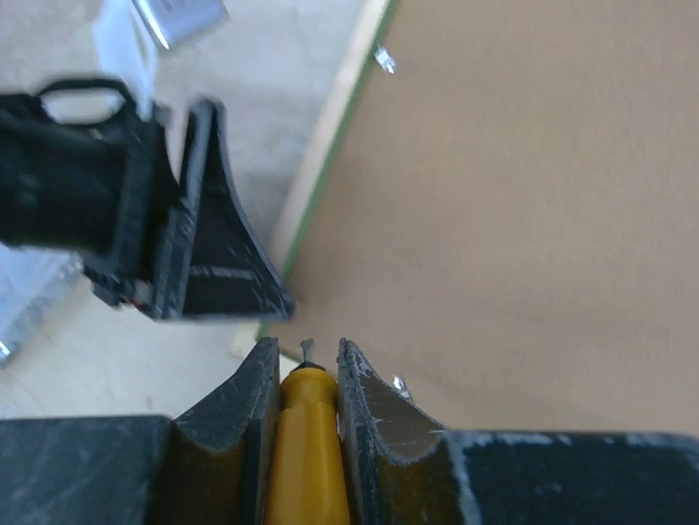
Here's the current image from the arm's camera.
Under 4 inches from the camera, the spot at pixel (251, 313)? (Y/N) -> N
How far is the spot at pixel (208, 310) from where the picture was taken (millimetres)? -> 227 millimetres or so.
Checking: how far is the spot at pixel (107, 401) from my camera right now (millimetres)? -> Its depth is about 339 millimetres.
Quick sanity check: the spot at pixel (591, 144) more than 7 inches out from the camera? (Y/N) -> Y
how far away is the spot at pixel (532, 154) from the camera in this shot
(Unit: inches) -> It's roughly 10.8 inches from the lens.
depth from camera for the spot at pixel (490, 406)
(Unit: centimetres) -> That's 25.8 centimetres.
